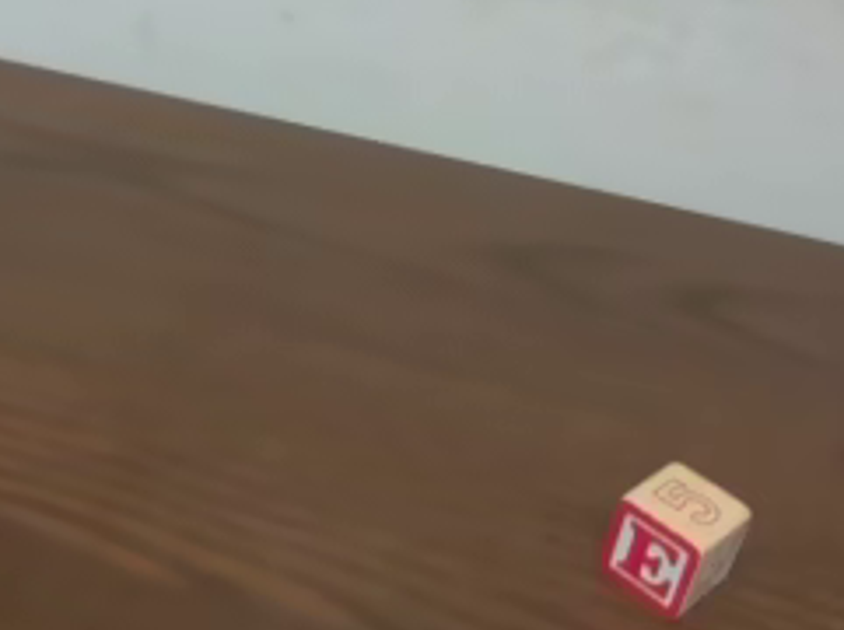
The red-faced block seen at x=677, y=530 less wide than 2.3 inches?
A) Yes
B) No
A
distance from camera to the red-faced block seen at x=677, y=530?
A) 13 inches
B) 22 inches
A
